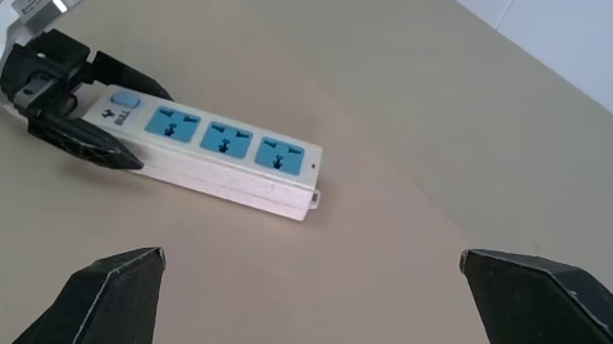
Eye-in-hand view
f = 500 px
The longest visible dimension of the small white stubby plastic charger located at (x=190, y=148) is 17cm.
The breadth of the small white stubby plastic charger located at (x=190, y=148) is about 6cm.
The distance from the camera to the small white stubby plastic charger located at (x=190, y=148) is 35cm.
